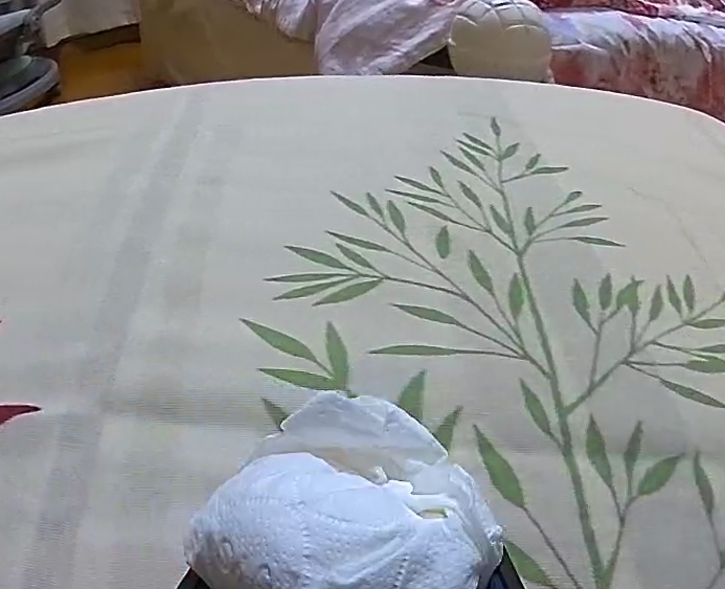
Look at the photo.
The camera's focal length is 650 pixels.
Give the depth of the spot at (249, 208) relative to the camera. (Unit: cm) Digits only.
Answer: 24.0
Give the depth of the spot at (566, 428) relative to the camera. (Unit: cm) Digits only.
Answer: 16.1
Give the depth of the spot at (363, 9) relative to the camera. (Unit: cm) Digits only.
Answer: 60.9
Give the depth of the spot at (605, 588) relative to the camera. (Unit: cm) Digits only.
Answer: 12.5
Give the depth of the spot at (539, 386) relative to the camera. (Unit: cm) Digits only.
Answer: 17.3
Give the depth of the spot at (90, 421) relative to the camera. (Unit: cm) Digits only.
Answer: 15.9
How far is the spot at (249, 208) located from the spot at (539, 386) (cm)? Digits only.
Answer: 12.7
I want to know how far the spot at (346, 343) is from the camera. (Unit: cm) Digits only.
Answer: 18.2
